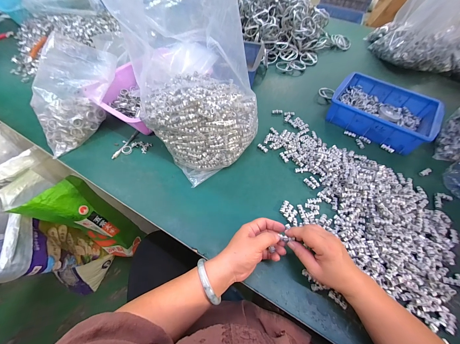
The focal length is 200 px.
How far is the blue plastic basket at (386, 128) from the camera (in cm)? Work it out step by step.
Opposite edges: (332, 97), (438, 133)
True size: about 31.2 cm
Size in the image = sqrt((438 - 332)^2 + (133 - 97)^2) = 112 px
Depth = focal length * true size / size in the image = 200 * 31.2 / 112 = 55.7 cm
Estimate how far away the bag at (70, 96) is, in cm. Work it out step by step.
Opposite edges: (86, 45), (54, 158)
True size: about 28.1 cm
Size in the image = sqrt((86 - 54)^2 + (158 - 45)^2) = 117 px
Depth = focal length * true size / size in the image = 200 * 28.1 / 117 = 48.0 cm
